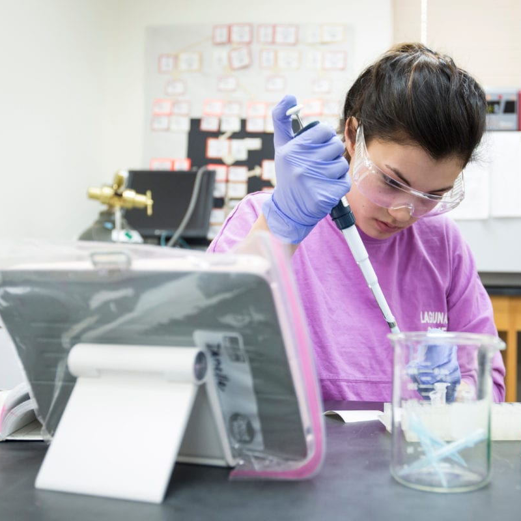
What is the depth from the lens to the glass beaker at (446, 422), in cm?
54.6
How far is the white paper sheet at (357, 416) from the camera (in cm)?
77.4
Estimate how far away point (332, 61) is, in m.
2.602
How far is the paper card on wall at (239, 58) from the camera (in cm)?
263.1
